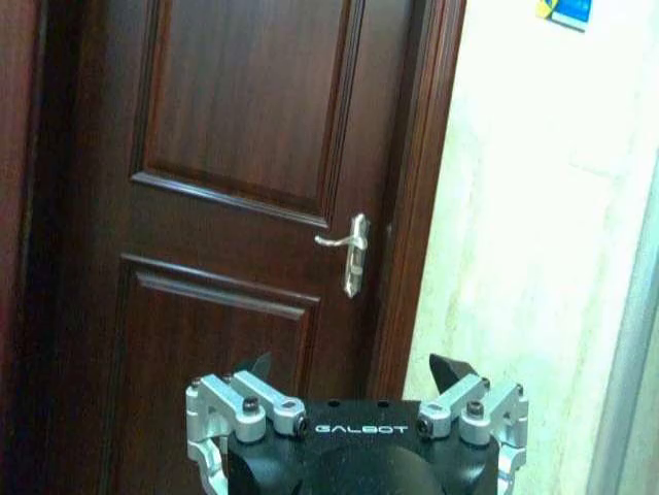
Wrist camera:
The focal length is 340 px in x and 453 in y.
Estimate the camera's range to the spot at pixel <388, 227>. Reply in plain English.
743 millimetres, roughly.

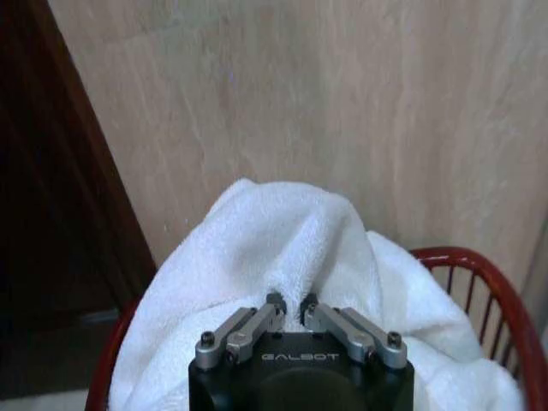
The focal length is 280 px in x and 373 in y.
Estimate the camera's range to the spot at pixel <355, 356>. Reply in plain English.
132 millimetres, roughly.

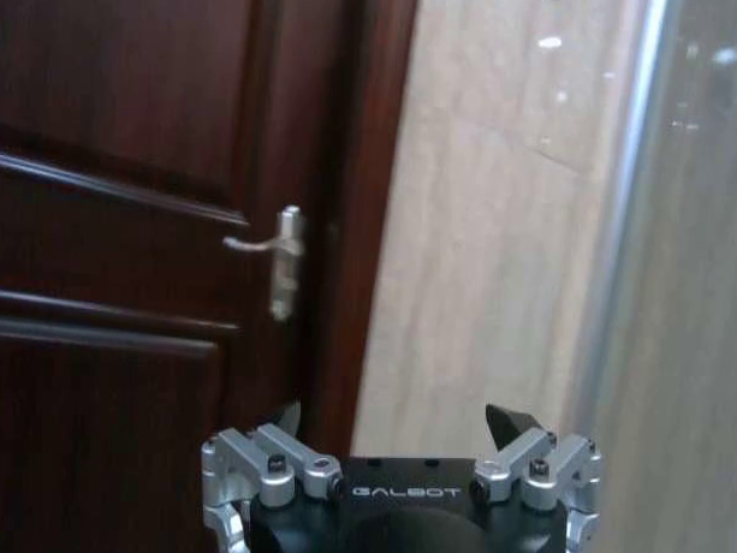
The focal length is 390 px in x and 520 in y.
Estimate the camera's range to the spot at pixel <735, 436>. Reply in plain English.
1063 millimetres, roughly.

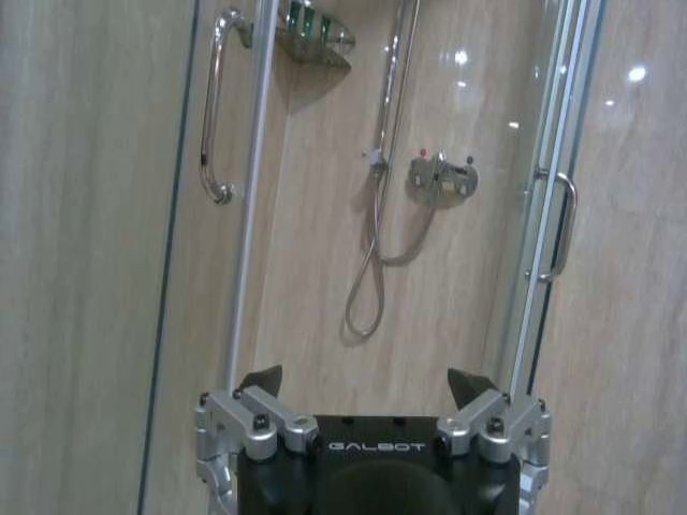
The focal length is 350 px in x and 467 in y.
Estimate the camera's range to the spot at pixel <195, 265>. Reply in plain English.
971 millimetres, roughly.

